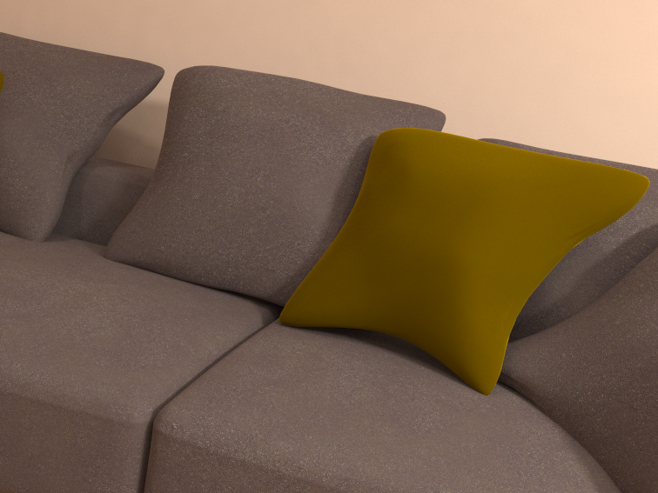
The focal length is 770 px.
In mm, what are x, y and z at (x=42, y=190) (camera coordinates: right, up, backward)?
(-798, 155, -2134)

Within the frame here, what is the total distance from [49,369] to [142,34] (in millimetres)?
1671

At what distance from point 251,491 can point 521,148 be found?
1228 millimetres

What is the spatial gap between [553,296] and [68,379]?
1.02 meters

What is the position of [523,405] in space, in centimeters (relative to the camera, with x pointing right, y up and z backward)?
(37, -30, -145)

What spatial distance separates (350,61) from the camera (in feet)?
8.25

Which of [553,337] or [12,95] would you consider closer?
[553,337]

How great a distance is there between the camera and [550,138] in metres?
2.41

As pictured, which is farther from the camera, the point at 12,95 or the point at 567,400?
the point at 12,95

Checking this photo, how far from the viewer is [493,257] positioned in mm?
1526

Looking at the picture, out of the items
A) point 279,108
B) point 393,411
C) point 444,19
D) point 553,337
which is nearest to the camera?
point 393,411

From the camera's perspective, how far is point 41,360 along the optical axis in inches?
51.3

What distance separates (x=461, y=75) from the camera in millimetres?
2442

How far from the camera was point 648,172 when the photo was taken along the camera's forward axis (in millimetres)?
1805

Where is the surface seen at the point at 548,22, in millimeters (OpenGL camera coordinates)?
(658, 672, -2365)

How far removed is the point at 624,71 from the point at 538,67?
0.81ft

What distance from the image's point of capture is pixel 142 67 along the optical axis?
7.60ft

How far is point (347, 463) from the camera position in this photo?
1.17 meters

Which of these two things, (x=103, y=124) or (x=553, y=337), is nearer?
(x=553, y=337)

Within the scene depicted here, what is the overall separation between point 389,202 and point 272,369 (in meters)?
0.46

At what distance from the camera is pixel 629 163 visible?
93.3 inches

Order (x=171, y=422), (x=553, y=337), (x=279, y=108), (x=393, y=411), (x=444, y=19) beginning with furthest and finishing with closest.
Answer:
(x=444, y=19), (x=279, y=108), (x=553, y=337), (x=393, y=411), (x=171, y=422)

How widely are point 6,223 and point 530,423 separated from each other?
4.98ft
